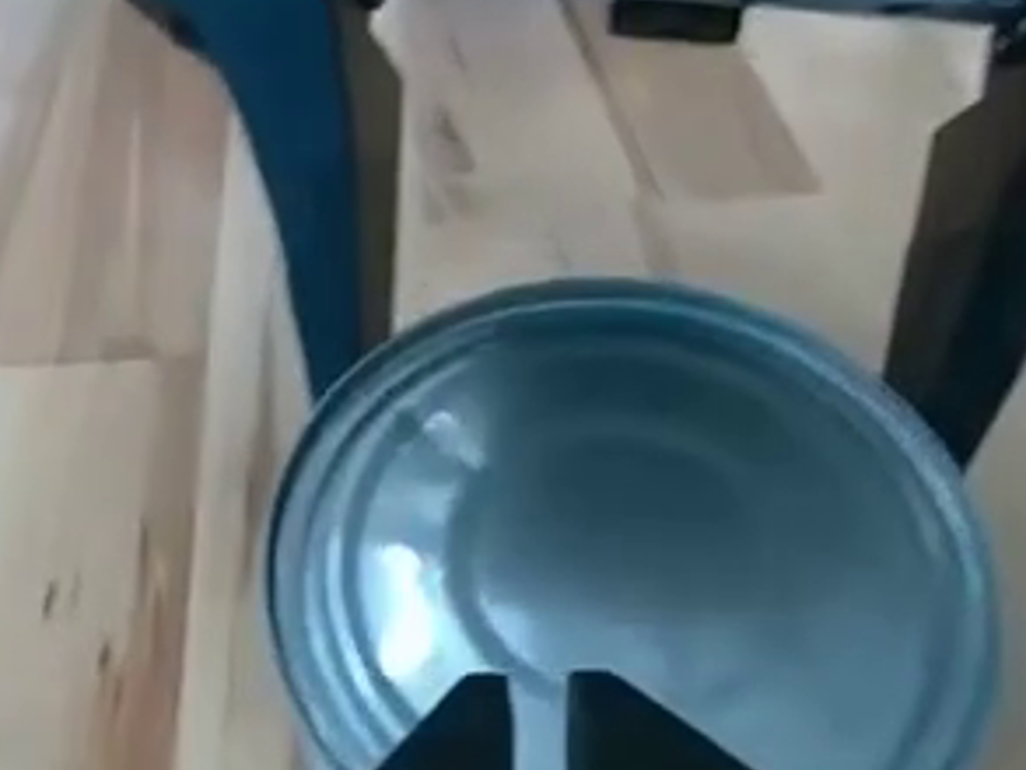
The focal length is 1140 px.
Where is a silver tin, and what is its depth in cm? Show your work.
Position in the image: (614, 484)
Edges: (291, 697), (962, 485)
Size in the image = √((962 − 291)² + (697 − 485)²) = 704 px
True size ≈ 8.3 cm
Distance from the camera = focal length × true size ÷ size in the image = 1140 × 8.3 ÷ 704 = 13.4 cm
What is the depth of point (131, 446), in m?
0.200
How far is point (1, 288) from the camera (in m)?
0.231
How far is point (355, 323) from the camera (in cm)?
15.9
